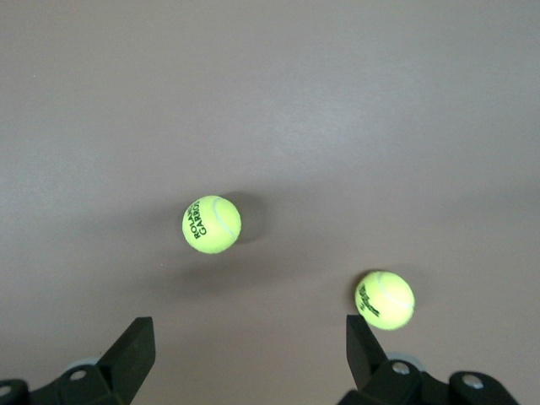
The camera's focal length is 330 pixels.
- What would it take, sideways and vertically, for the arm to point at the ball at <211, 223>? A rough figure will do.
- 5 centimeters left and 2 centimeters up to line up with the ball at <211, 223>.
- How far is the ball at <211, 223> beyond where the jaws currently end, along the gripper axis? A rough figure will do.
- That'd be 20 centimeters.
